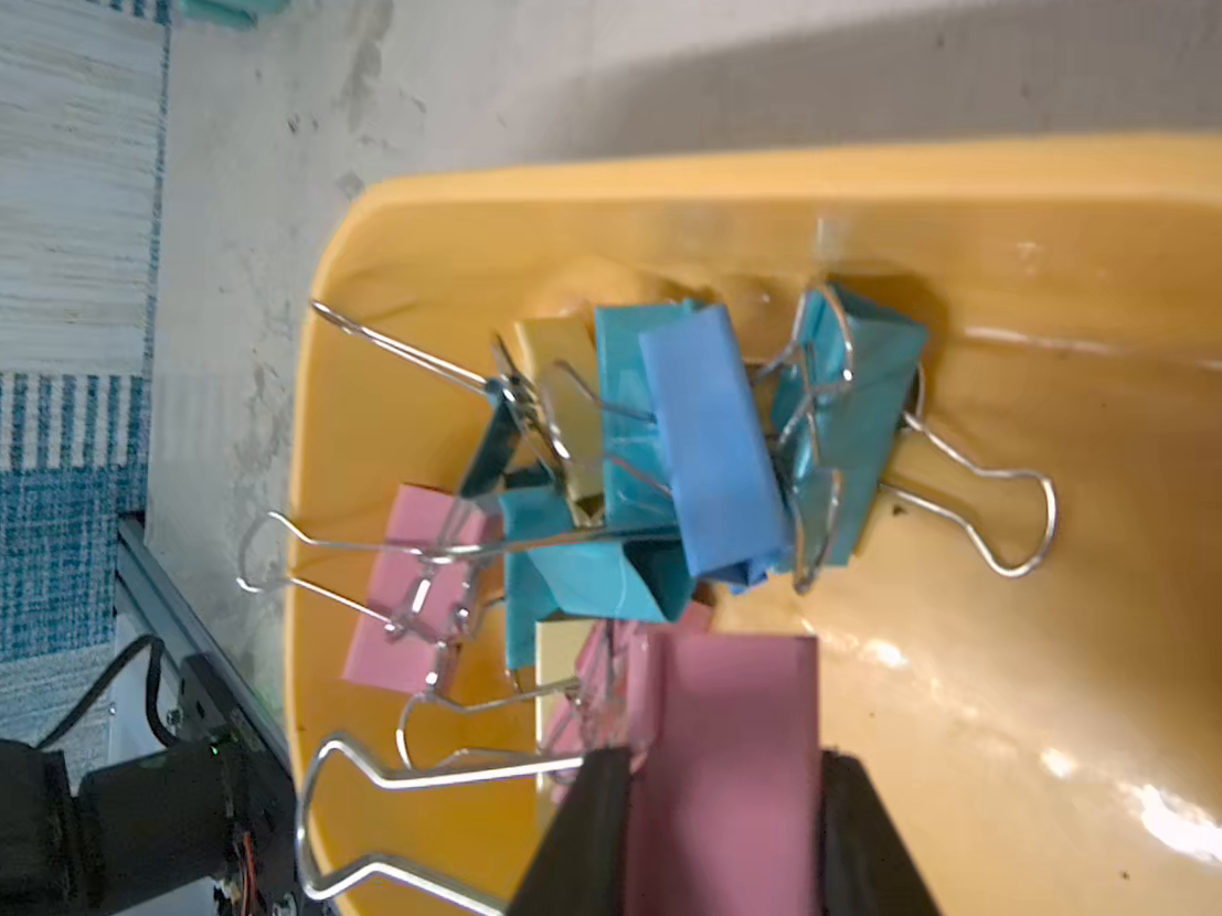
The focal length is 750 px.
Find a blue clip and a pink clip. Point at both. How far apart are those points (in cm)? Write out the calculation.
Blue clip: pixel (724, 489), depth ≈ 14.7 cm
Pink clip: pixel (385, 659), depth ≈ 20.2 cm
Gap in the image plane ≈ 10.5 cm
Depth gap = 20.2 - 14.7 = 5.5 cm
Distance = sqrt(gap in the image plane^2 + depth gap^2) = sqrt(10.5^2 + 5.5^2) = 11.9 cm
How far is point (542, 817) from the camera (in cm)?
19.6
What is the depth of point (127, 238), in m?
0.58
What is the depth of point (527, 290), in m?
0.21
